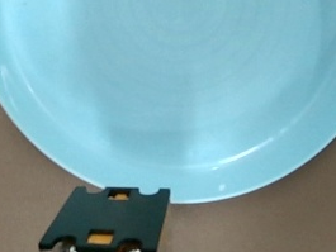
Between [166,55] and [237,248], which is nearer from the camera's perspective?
[166,55]

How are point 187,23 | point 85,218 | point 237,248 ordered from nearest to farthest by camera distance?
point 85,218, point 187,23, point 237,248

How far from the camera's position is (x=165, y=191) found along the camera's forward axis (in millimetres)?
141

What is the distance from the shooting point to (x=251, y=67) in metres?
0.230

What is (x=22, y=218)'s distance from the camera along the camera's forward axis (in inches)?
9.58

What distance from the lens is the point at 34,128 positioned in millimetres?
220

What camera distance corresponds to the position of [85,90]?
0.747 feet

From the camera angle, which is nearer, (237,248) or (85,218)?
(85,218)

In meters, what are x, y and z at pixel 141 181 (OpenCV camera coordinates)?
(-0.013, 0.026, 0.228)

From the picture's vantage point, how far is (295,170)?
0.801 ft

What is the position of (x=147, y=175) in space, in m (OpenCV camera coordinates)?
(-0.010, 0.023, 0.229)

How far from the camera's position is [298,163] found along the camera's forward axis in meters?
0.225

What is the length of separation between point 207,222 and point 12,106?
4.32 inches

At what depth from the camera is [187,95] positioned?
230mm

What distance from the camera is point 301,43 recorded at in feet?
0.751

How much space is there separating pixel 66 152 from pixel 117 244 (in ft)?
0.376

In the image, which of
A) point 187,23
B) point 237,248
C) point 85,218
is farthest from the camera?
point 237,248

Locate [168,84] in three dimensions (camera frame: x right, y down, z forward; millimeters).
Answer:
(0, -20, 229)

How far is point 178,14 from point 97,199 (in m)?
0.117

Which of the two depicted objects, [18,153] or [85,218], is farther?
[18,153]

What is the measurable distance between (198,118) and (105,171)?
0.050 m

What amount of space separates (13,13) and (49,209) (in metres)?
0.096

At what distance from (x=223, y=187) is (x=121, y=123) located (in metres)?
0.056
